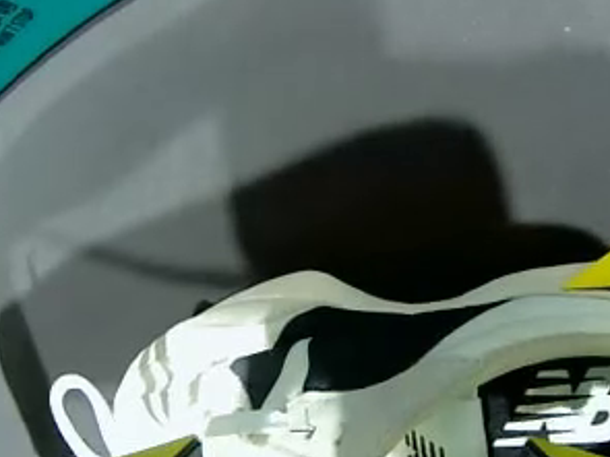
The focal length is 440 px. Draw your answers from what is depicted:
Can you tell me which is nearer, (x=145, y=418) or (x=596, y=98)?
(x=596, y=98)

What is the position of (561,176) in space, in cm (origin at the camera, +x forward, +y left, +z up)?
(16.9, -11.1, 2.6)

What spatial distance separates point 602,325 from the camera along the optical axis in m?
0.098

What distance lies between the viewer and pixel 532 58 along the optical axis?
6.95 inches

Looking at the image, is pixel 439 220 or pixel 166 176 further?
pixel 166 176

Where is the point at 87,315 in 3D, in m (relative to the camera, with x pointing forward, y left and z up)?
(0.305, 0.170, -0.060)

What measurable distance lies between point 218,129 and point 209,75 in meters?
0.038

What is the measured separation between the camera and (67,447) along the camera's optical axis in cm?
33.1

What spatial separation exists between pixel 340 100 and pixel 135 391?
18.1cm

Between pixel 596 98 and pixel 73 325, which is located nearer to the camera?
pixel 596 98

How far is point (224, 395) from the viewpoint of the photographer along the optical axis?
16.5 centimetres

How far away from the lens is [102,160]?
0.988 feet

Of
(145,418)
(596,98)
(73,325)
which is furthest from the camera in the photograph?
(73,325)

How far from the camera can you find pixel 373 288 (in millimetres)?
206

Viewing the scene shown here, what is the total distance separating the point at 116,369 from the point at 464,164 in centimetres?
26.7

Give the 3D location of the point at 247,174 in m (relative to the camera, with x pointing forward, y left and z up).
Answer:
(0.241, 0.032, 0.030)

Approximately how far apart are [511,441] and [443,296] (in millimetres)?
75

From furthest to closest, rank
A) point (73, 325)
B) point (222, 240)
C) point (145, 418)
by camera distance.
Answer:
1. point (73, 325)
2. point (222, 240)
3. point (145, 418)

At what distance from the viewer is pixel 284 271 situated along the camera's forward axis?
228mm

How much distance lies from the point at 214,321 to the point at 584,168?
7.02 inches

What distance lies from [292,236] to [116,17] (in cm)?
25.3

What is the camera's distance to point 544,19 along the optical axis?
0.174 metres

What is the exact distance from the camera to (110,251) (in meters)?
0.292
